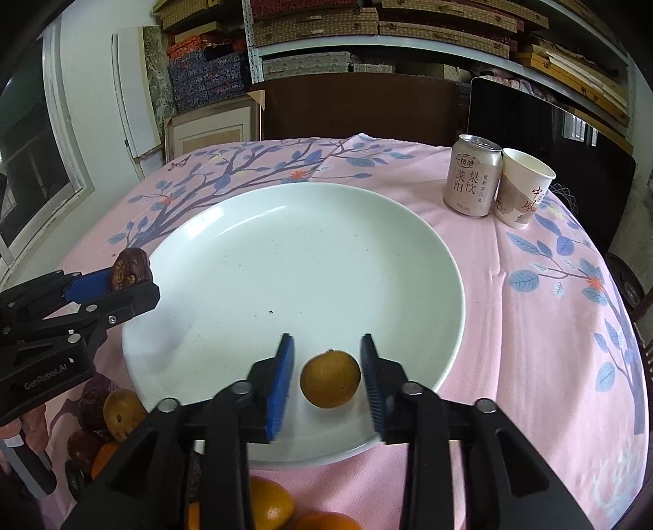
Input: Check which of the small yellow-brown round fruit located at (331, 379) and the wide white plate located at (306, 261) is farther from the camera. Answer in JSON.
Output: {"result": "wide white plate"}
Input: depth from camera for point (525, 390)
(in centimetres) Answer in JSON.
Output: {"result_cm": 12.0}
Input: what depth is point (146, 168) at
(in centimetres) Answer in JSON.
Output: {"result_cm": 105.0}
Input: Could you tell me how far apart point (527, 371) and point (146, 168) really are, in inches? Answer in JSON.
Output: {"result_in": 64.8}
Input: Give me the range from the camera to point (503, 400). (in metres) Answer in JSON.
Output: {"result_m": 0.121}
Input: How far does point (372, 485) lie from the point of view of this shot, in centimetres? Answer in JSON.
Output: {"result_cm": 10.1}
